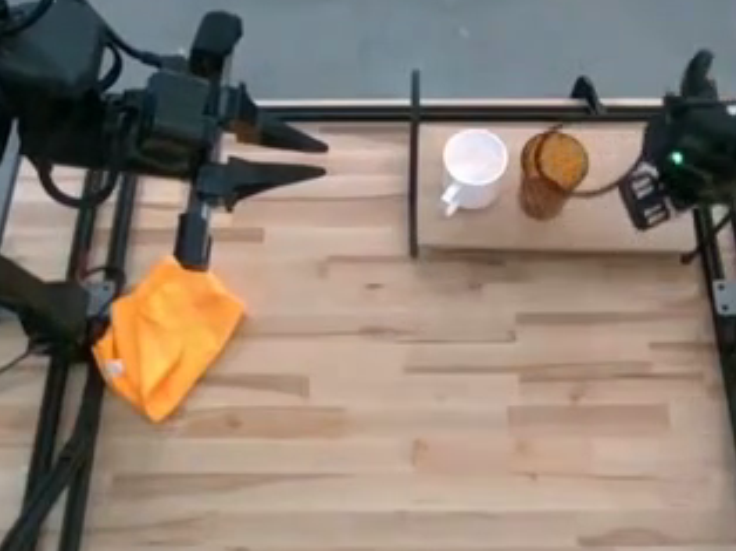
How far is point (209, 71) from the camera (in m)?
0.551
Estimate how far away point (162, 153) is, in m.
0.490
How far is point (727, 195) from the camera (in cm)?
71.3
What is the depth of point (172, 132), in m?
0.463
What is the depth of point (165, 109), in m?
0.461
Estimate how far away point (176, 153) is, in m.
0.489
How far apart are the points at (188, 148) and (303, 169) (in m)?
0.094
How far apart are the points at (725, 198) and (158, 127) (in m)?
0.529
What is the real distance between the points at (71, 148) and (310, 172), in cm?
16.4
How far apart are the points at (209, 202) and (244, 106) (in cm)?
7.3
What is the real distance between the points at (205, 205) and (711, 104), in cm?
50.5
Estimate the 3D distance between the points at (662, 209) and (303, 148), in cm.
39.3
